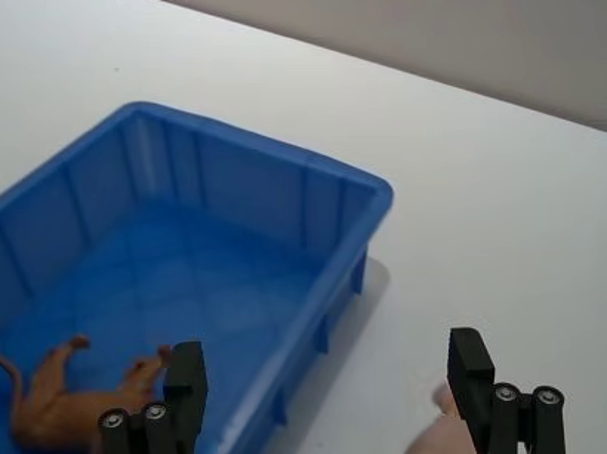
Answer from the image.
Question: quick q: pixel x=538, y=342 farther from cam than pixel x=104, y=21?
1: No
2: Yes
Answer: 1

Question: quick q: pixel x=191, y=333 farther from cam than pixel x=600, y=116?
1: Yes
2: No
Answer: 2

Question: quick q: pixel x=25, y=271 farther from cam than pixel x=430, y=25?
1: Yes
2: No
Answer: 2

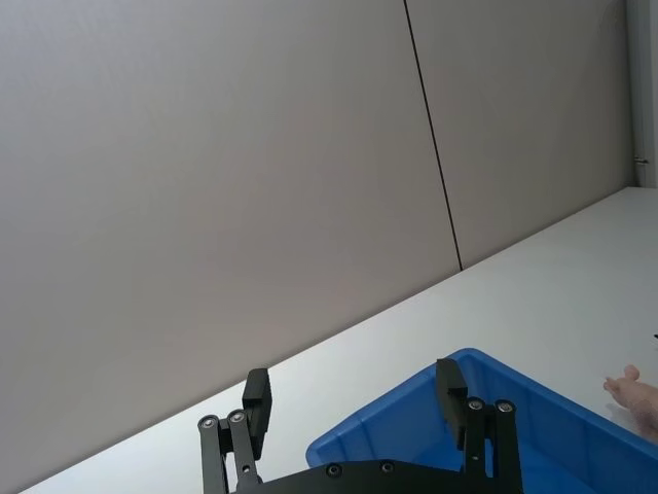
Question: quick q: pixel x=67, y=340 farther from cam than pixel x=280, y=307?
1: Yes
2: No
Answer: 2

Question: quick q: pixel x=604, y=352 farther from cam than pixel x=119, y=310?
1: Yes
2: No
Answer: 2

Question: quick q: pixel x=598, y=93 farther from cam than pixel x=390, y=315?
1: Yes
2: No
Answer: 1

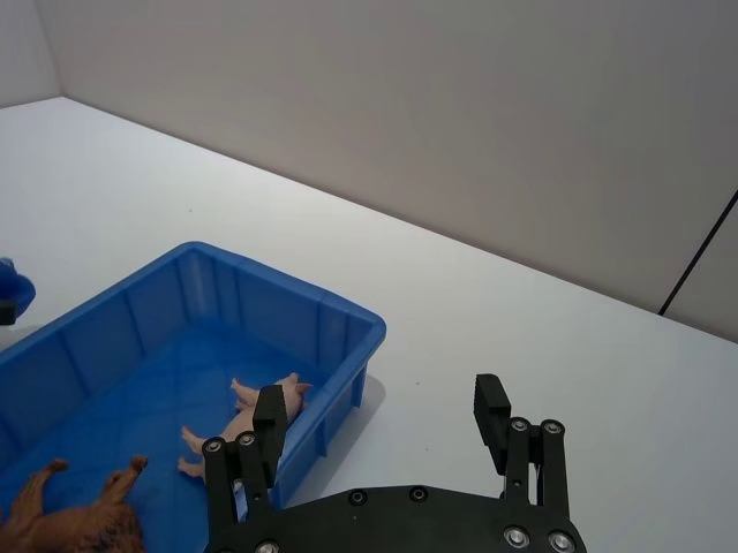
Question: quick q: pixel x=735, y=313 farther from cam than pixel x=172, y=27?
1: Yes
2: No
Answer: 2

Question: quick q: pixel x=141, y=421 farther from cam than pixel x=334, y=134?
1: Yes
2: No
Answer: 2

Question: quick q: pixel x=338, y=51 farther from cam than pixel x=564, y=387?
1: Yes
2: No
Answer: 1

